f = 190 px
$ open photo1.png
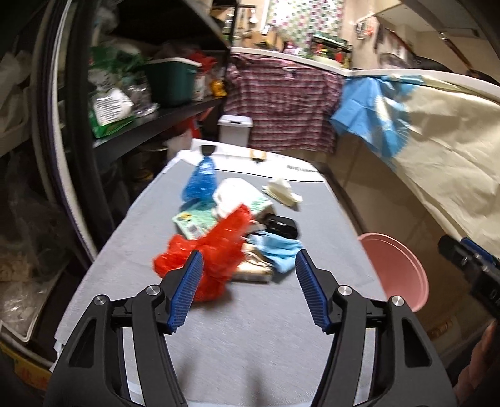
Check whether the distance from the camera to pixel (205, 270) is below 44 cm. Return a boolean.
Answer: True
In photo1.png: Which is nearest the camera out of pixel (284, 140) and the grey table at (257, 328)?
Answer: The grey table at (257, 328).
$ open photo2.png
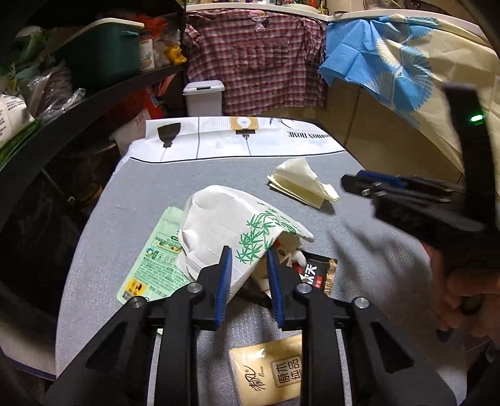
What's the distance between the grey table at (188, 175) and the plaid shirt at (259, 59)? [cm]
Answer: Approx. 93.4 cm.
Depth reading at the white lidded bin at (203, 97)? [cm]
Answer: Approx. 76.7 cm.
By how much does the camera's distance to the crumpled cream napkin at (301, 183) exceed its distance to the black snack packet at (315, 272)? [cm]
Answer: Approx. 7.1 cm.
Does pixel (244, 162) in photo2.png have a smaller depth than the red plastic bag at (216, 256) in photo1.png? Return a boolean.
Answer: False
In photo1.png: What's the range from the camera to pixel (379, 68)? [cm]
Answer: Approx. 85.6 cm.
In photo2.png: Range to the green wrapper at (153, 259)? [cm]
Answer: Approx. 17.3 cm.
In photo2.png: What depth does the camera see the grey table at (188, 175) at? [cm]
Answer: Approx. 28.7 cm.
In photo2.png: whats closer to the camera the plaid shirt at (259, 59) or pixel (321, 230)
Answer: Pixel (321, 230).
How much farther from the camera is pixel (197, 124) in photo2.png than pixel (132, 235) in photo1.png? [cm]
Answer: 10.2 cm.
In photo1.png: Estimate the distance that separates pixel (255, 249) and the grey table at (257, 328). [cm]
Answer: Approx. 11.1 cm.
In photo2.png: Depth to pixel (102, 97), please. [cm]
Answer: Approx. 21.6 cm.
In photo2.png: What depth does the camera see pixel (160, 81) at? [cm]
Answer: Approx. 58.0 cm.
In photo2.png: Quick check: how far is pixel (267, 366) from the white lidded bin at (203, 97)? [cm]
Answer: Approx. 92.6 cm.
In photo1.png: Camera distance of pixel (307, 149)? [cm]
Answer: Approx. 129.8 cm.
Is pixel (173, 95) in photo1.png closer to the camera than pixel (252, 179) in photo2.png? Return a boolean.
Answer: False
